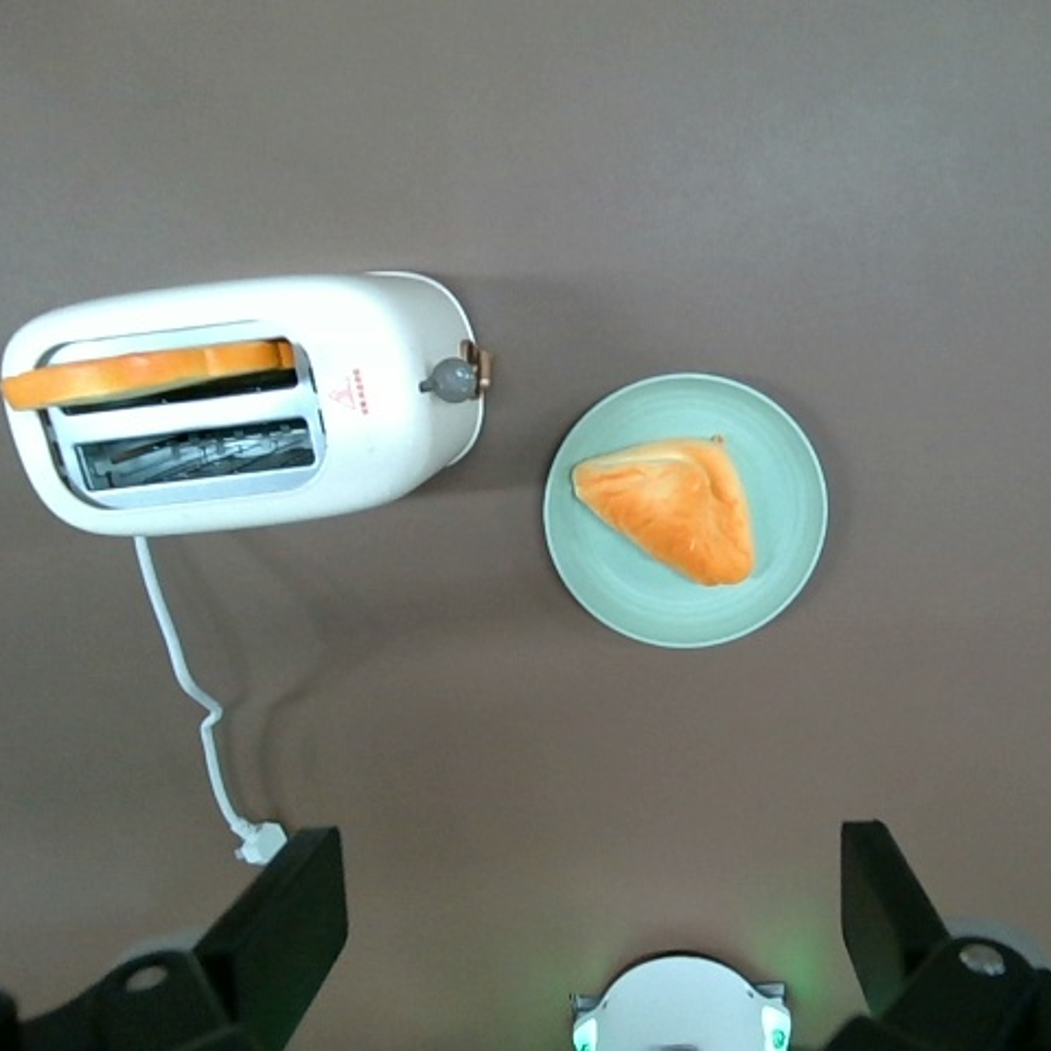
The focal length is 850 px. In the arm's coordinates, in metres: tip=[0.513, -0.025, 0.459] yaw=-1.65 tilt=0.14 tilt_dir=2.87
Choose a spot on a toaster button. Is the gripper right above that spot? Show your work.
Toaster button: pixel (456, 377)
Going straight down, the gripper lands at: (658, 433)
Gap right in the image ≈ -0.104 m
Gap up in the image ≈ 0.053 m
Image right, in the arm's axes = (cos(yaw), sin(yaw)) = (cos(-1.65), sin(-1.65)) = (-0.079, -0.997)
Image up, in the arm's axes = (-sin(yaw), cos(yaw)) = (0.997, -0.079)
Move = gap right · image right + gap up · image up = -0.104 · (-0.079, -0.997) + 0.053 · (0.997, -0.079) = (0.061, 0.100) m
Goal = tip + move = (0.513, -0.025) + (0.061, 0.100) = (0.574, 0.075) m
Length of the move = √(0.061² + 0.100²) = 0.117 m
Lined up (within 0.02 m)? 0.117 ≥ 0.02, so no
